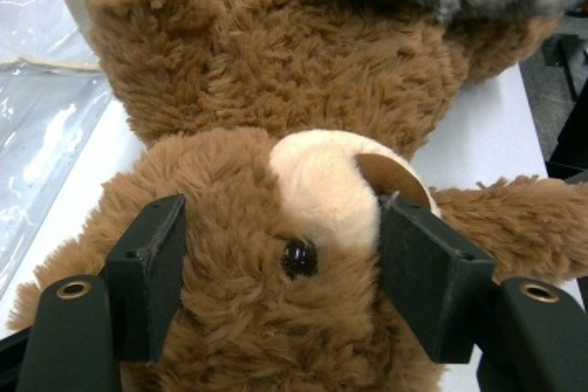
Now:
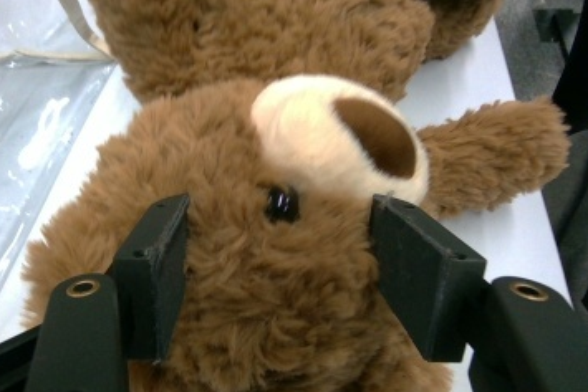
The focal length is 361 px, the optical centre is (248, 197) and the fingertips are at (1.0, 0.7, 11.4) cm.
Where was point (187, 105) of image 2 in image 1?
[201, 146]
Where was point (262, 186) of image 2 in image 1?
[280, 237]
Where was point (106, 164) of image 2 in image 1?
[113, 204]
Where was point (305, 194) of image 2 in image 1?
[324, 247]
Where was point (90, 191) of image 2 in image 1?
[96, 230]
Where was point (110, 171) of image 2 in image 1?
[118, 212]
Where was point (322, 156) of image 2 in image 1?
[344, 209]
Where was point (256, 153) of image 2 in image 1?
[275, 203]
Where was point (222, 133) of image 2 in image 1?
[237, 180]
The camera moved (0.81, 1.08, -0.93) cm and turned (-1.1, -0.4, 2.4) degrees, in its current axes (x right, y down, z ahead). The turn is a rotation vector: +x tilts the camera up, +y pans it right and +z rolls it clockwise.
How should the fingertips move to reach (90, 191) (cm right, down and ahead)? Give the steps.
Same point in image 1: (96, 230)
Lens distortion: small
With the camera's turn undone = (96, 230) rotated by (1.1, 0.4, -2.4) degrees = (101, 229)
Shift in y = 229 − 191 = 38 px
Pixels from centre = 229 − 197 = 32 px
Depth = (focal length × move down − pixels from centre × move ahead) / shift = (361 × 1.08 − 32 × (-0.93)) / 38 = (389.88 − (-29.76)) / 38 = 419.64 / 38 = 11.0 cm
Right of the camera = (x − centre x) × depth / focal length = (90 − 248) × 11.0 / 361 = -4.8 cm
Down from the camera = (y − centre y) × depth / focal length = (191 − 197) × 11.0 / 361 = -0.2 cm
Offset = (right, down, depth) − fingertips = (-4.8, -0.2, 11.0) − (1.0, 0.7, 11.4) = (-5.8, -0.9, -0.4) cm
Between the fingers? no
